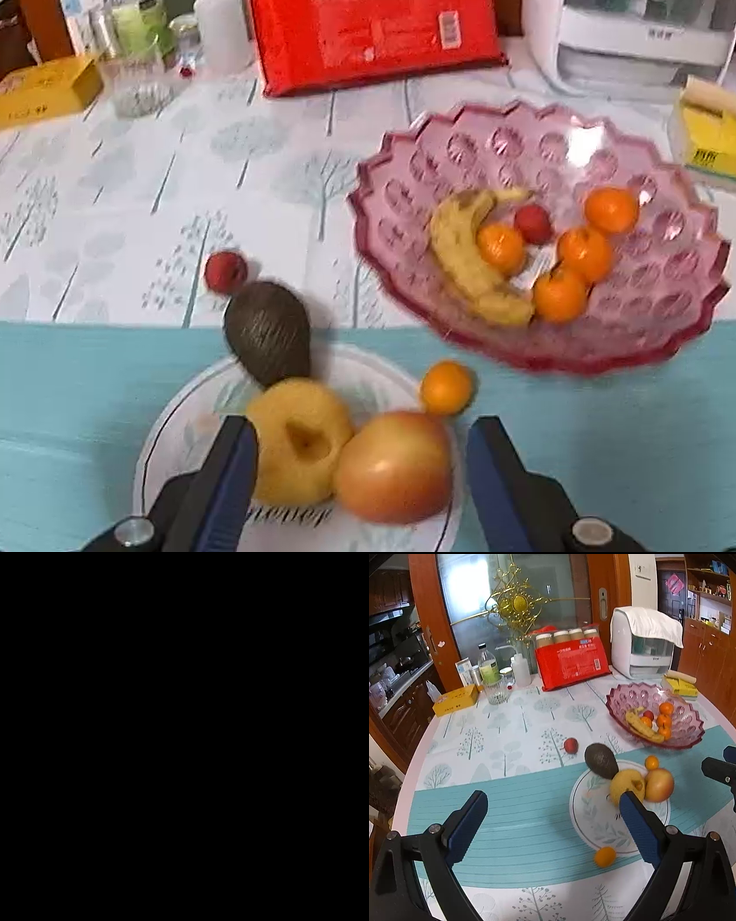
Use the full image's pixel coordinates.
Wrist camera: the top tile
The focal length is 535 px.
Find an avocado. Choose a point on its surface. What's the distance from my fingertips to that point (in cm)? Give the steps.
Where the fingertips would meet: at (365, 435), depth: about 12.9 cm
Avocado: at (268, 336), depth: about 32.4 cm
Ahead = object depth - fingertip depth = 32.4 - 12.9 = 19.5 cm
Right of the fingertips: about -5.8 cm
Down from the fingertips: about -0.8 cm
Distance = sqrt(ahead^2 + right^2 + down^2) = sqrt(19.5^2 + (-5.8)^2 + (-0.8)^2) = 20.4 cm
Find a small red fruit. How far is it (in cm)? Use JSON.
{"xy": [227, 272], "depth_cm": 38.7}
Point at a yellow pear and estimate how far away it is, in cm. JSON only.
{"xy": [295, 441], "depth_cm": 27.4}
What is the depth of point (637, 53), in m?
0.498
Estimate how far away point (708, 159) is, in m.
0.440
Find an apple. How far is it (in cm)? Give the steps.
Position in the image: (395, 466)
Edge pixels: (336, 467), (452, 467)
Apparent size = 452 - 336 = 116 px
True size: about 5.8 cm
Depth = focal length * true size / apparent size = 535 * 5.8 / 116 = 26.8 cm
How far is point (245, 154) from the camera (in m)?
0.525
